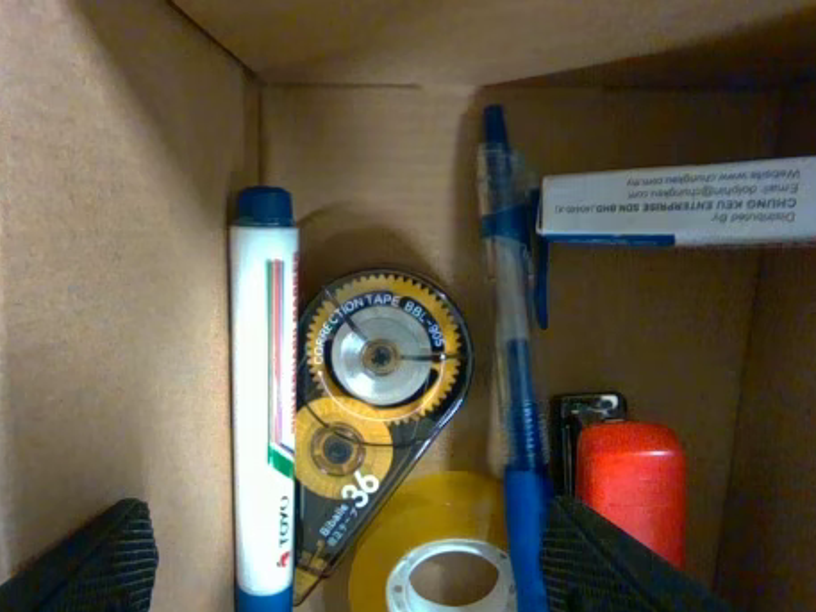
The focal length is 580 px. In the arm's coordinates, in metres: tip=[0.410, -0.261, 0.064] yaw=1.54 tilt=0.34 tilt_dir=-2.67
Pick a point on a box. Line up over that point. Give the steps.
Box: at (779, 202)
Spot straight below the gripper: (387, 418)
Error right in the image: about 0.071 m
Error up in the image: about 0.054 m
Image right, in the arm's axes = (cos(yaw), sin(yaw)) = (cos(1.54), sin(1.54)) = (0.031, 1.000)
Image up, in the arm's axes = (-sin(yaw), cos(yaw)) = (-1.000, 0.031)
Move = error right * image right + error up * image up = 0.071 * (0.031, 1.000) + 0.054 * (-1.000, 0.031) = (-0.052, 0.073) m
Target = tip + move = (0.410, -0.261) + (-0.052, 0.073) = (0.358, -0.188) m
Length of the move = sqrt((-0.052)^2 + 0.073^2) = 0.090 m
Lined up before the move (within 0.02 m)? 0.090 >= 0.02, so no
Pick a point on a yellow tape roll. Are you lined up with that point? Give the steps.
Yellow tape roll: at (443, 509)
Spot straight below the gripper: (387, 418)
Error right in the image: about 0.016 m
Error up in the image: about -0.025 m
Image right, in the arm's axes = (cos(yaw), sin(yaw)) = (cos(1.54), sin(1.54)) = (0.031, 1.000)
Image up, in the arm's axes = (-sin(yaw), cos(yaw)) = (-1.000, 0.031)
Move = error right * image right + error up * image up = 0.016 * (0.031, 1.000) + (-0.025) * (-1.000, 0.031) = (0.025, 0.015) m
Target = tip + move = (0.410, -0.261) + (0.025, 0.015) = (0.435, -0.246) m
Length of the move = sqrt(0.025^2 + 0.015^2) = 0.029 m
Lined up (within 0.02 m)? 0.029 >= 0.02, so no
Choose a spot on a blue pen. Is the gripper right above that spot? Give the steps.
Blue pen: at (506, 232)
Spot straight below the gripper: (387, 418)
Error right in the image: about 0.029 m
Error up in the image: about 0.048 m
Image right, in the arm's axes = (cos(yaw), sin(yaw)) = (cos(1.54), sin(1.54)) = (0.031, 1.000)
Image up, in the arm's axes = (-sin(yaw), cos(yaw)) = (-1.000, 0.031)
Move = error right * image right + error up * image up = 0.029 * (0.031, 1.000) + 0.048 * (-1.000, 0.031) = (-0.047, 0.030) m
Target = tip + move = (0.410, -0.261) + (-0.047, 0.030) = (0.363, -0.231) m
Length of the move = sqrt((-0.047)^2 + 0.030^2) = 0.056 m
Lined up (within 0.02 m)? 0.056 >= 0.02, so no
